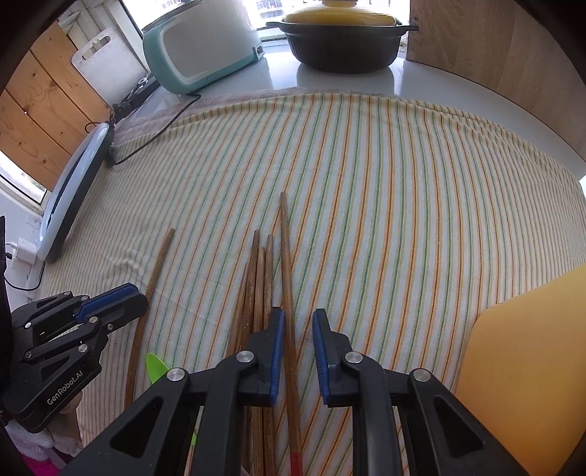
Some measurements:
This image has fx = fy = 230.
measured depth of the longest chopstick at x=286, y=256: 14.0 centimetres
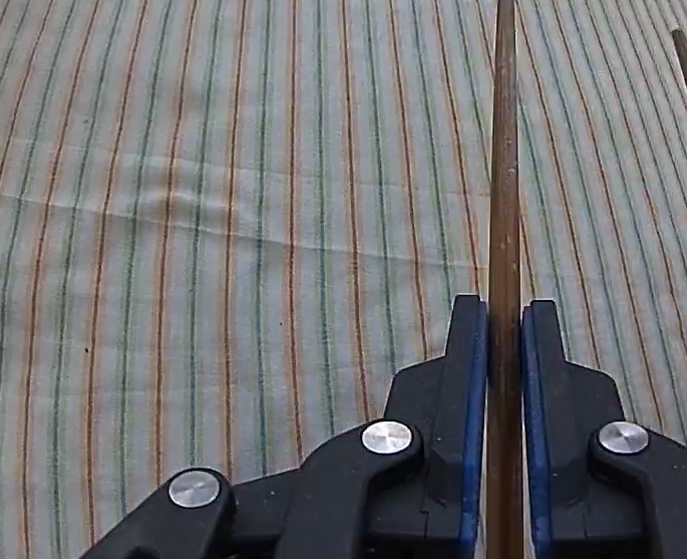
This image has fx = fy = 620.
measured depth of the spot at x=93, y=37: 18.9 centimetres
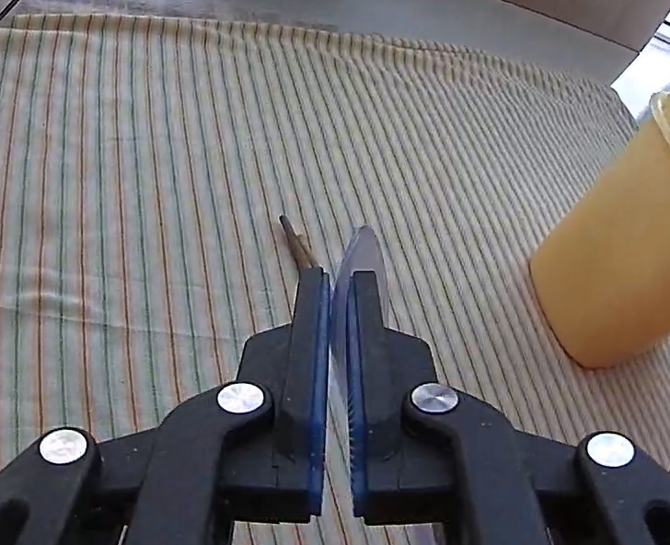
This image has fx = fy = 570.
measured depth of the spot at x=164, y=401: 21.4 centimetres
